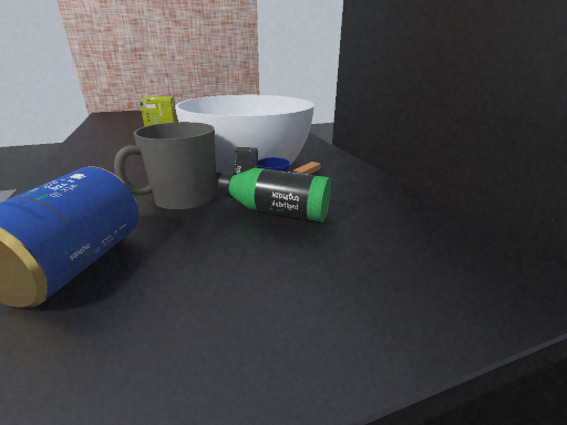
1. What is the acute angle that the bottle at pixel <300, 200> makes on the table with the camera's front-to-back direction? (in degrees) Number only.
70
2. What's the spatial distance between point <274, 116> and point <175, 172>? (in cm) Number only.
15
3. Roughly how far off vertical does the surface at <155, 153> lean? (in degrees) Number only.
4
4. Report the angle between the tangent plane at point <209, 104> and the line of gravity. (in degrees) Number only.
5
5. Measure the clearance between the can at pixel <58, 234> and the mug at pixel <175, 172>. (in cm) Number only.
4
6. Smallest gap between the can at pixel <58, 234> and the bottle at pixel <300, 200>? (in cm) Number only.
9
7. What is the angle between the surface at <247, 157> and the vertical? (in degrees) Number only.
0
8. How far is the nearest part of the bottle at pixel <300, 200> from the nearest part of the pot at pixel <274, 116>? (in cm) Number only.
6
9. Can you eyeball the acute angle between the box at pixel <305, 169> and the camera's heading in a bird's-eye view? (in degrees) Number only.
37
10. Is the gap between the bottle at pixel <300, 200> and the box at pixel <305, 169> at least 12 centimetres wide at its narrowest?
no
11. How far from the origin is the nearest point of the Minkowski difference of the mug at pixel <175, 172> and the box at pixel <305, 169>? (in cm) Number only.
12
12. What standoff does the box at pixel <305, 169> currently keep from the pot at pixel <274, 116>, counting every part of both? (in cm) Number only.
2
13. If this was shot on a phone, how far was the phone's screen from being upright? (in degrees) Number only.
28
